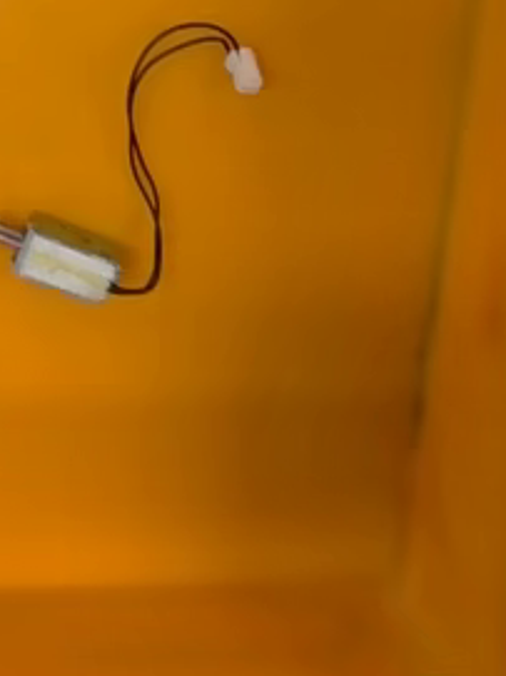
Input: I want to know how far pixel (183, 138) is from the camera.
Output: Approx. 0.204 metres
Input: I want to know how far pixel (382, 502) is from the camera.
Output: Approx. 0.253 metres
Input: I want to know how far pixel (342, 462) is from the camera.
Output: Approx. 0.246 metres
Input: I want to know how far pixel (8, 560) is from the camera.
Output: Approx. 0.243 metres
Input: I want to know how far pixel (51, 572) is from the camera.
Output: Approx. 0.247 metres
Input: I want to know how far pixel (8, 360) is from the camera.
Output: Approx. 0.220 metres
